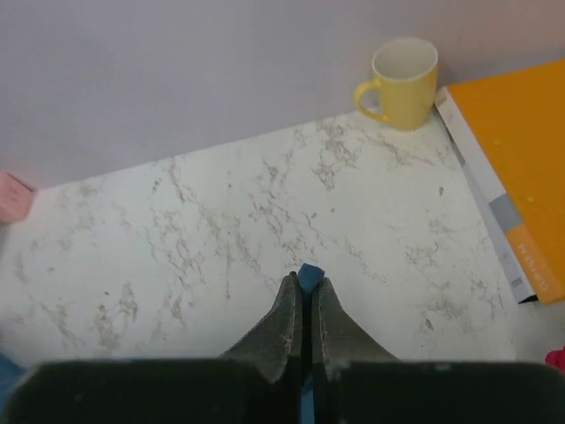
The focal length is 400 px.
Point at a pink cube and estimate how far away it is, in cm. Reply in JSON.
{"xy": [11, 196], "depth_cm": 65.2}
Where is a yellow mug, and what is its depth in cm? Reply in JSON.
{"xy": [404, 63], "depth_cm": 52.9}
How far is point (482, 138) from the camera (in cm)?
48.9
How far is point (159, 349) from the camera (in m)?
0.493
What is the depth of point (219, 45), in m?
0.495
